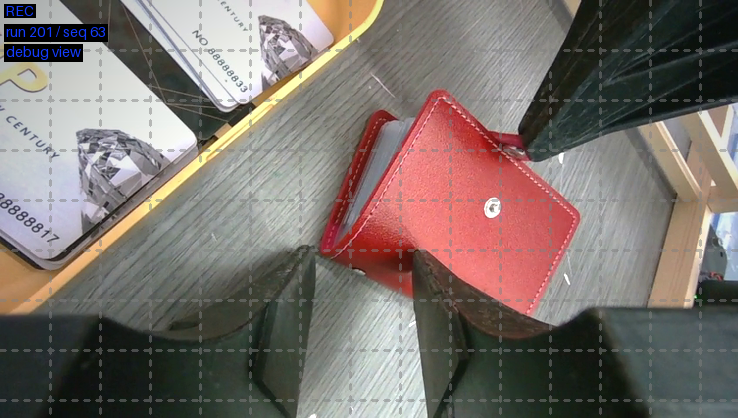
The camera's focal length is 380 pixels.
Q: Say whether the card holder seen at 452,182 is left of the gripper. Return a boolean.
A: False
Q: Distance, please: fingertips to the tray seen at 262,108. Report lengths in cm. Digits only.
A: 7.0
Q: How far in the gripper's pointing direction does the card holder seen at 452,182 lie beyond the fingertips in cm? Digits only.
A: 2.5
